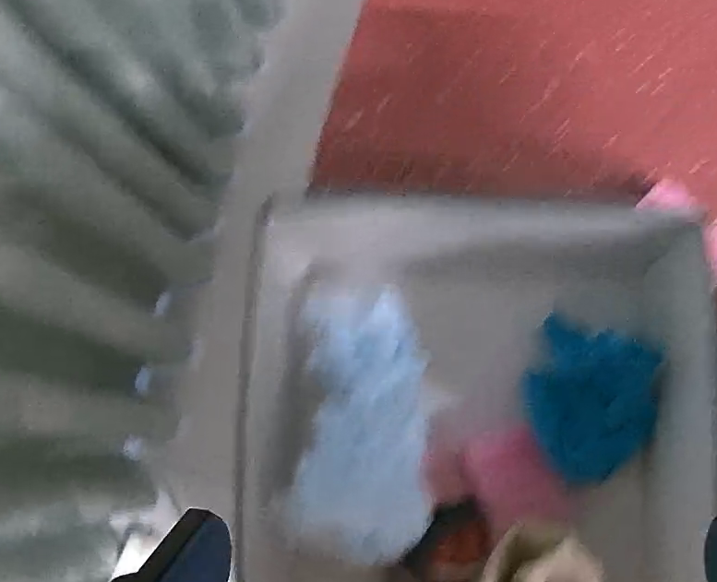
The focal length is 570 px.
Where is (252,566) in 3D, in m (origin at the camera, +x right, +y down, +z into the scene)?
(-0.050, 0.116, 0.221)

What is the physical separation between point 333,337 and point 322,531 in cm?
9.4

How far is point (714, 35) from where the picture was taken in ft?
1.143

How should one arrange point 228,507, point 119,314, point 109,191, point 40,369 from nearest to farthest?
point 40,369 < point 109,191 < point 119,314 < point 228,507

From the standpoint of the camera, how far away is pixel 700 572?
0.190 meters

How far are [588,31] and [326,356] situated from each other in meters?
0.301

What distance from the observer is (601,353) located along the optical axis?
24.8cm

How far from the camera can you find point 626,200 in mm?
323

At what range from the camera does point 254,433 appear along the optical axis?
238mm

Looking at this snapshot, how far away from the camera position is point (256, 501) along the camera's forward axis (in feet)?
0.766

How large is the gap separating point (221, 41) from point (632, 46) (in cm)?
77.6

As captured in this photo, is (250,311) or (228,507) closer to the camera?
(250,311)

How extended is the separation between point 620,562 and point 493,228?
197mm

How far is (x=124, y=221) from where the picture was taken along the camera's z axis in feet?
2.330

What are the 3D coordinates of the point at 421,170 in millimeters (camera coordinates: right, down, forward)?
(38, -76, 350)

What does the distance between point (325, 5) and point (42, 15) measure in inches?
28.91

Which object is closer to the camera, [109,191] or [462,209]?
[462,209]

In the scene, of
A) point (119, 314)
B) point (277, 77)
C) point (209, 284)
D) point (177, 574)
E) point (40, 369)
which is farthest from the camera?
point (277, 77)

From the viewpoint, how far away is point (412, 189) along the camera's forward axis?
1.139 feet

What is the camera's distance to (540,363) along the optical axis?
303 mm

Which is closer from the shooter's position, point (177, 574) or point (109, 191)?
point (177, 574)

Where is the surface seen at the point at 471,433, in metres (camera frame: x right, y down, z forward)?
(0.061, 0.078, 0.299)

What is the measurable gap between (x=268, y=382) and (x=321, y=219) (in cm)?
7.9
